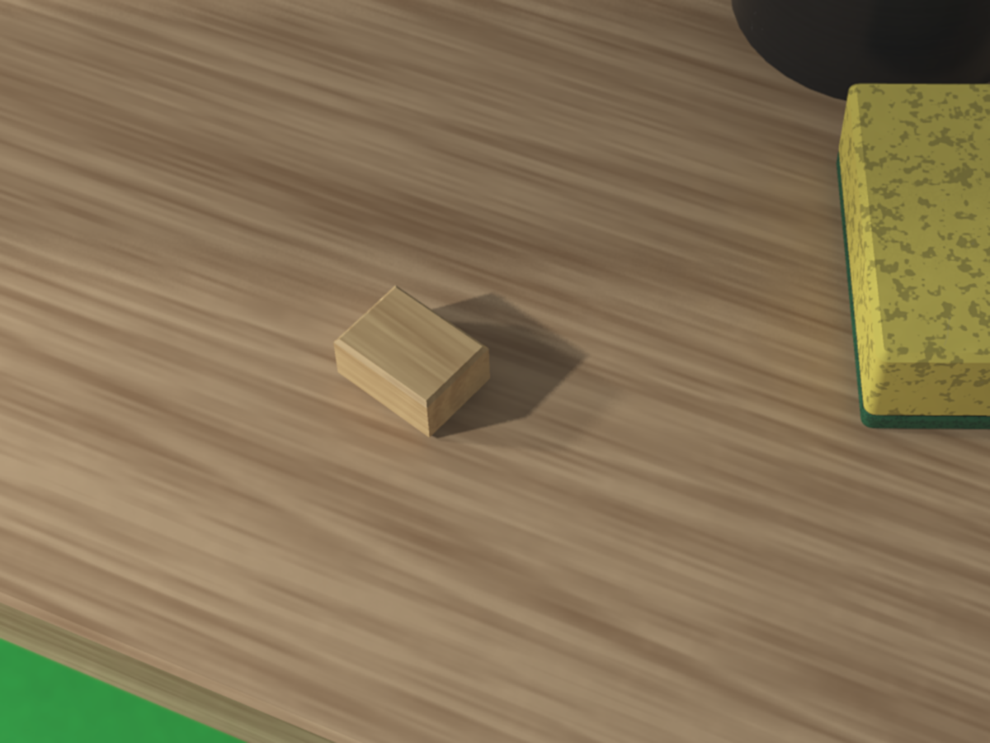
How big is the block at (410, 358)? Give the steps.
True size ≈ 3.9 cm
Edge pixels: (357, 320), (467, 399)
Size in pixels = √((467 − 357)² + (399 − 320)²) = 135 px
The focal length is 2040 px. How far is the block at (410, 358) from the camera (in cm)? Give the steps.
Distance from the camera = focal length × true size / size in pixels = 2040 × 3.9 / 135 = 58.9 cm
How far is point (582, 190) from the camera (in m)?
0.63
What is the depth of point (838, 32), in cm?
62.7
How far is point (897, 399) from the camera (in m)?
0.56
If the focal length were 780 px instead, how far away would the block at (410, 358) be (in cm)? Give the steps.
Distance from the camera = focal length × true size / size in pixels = 780 × 3.9 / 135 = 22.5 cm
